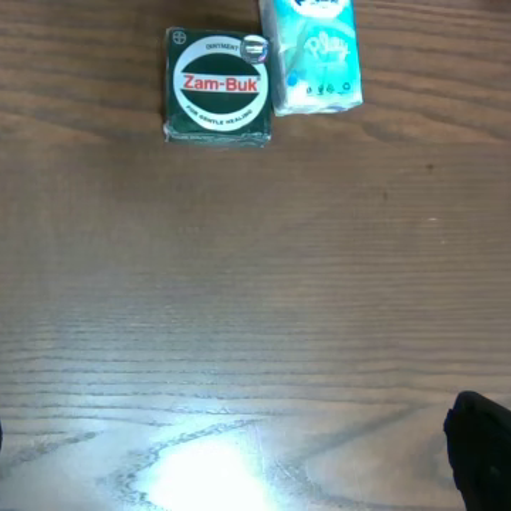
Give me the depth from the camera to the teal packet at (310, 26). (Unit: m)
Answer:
~0.267 m
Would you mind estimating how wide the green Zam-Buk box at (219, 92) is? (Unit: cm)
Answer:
~6.0 cm
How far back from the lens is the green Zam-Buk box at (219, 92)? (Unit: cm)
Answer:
~27.0 cm
